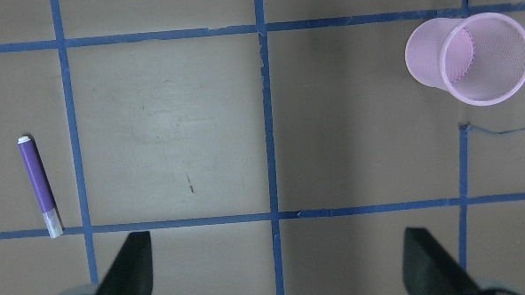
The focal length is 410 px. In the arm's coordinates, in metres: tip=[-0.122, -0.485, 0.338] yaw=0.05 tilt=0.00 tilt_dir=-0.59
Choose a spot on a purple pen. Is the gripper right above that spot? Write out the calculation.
Purple pen: pixel (32, 162)
Spot straight below the gripper: (254, 104)
Error right in the image: about -0.274 m
Error up in the image: about -0.064 m
Image right, in the arm's axes = (cos(yaw), sin(yaw)) = (cos(0.05), sin(0.05)) = (0.999, 0.050)
Image up, in the arm's axes = (-sin(yaw), cos(yaw)) = (-0.050, 0.999)
Move = error right * image right + error up * image up = -0.274 * (0.999, 0.050) + (-0.064) * (-0.050, 0.999) = (-0.271, -0.078) m
Target = tip + move = (-0.122, -0.485) + (-0.271, -0.078) = (-0.393, -0.563) m
Distance to move = sqrt((-0.271)^2 + (-0.078)^2) = 0.282 m
Lined up (within 0.02 m)? 0.282 >= 0.02, so no
